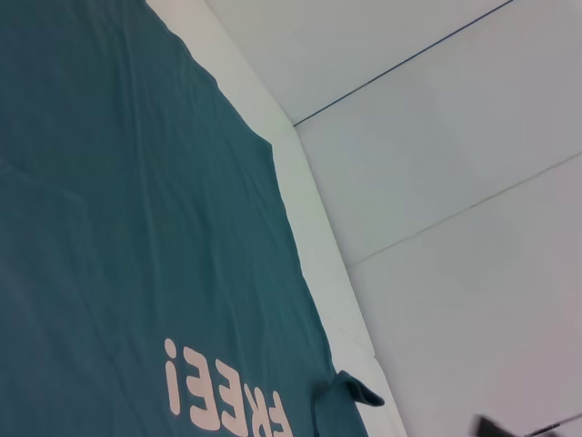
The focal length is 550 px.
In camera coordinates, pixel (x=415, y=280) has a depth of 98.2 cm.
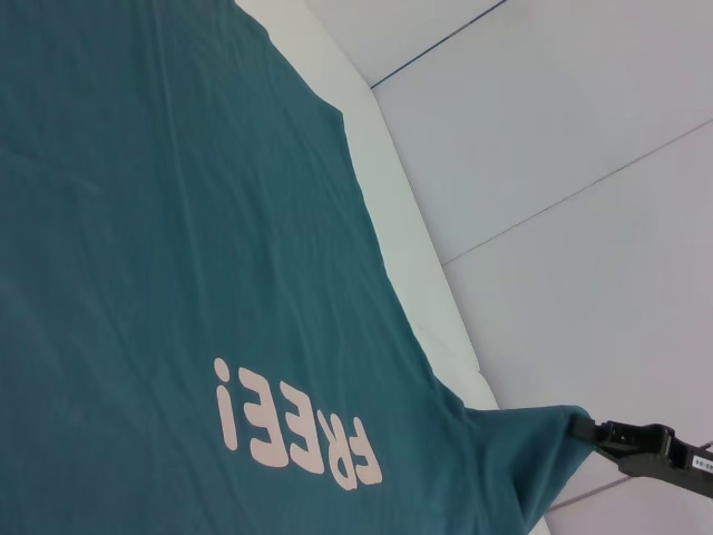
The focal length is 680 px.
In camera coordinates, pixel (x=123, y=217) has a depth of 33.8 cm.
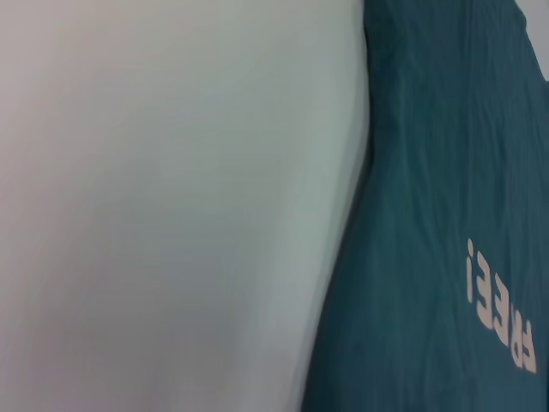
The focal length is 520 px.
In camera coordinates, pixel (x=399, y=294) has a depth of 26.4 cm.
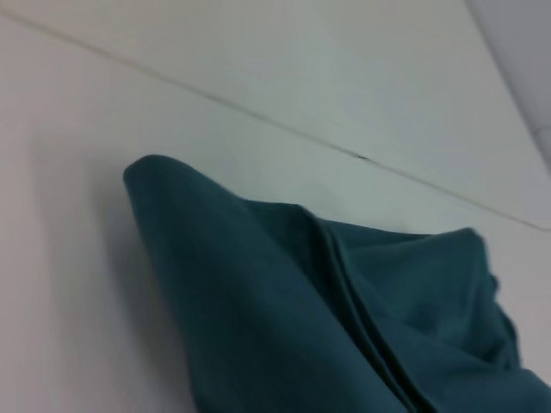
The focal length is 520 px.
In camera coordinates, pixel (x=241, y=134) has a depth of 32.4 cm.
